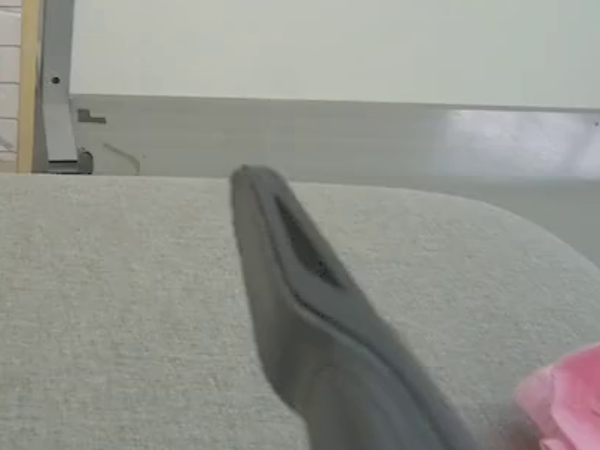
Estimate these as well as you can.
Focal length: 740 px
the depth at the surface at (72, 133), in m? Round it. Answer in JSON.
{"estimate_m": 0.97}
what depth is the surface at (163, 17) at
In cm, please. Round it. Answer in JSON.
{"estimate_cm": 102}
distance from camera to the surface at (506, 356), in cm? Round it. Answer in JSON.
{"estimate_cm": 36}
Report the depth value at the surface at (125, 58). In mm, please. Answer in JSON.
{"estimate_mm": 1046}
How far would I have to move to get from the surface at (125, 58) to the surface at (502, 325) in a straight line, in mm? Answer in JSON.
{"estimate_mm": 793}
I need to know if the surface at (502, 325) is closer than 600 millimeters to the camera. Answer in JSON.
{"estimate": true}
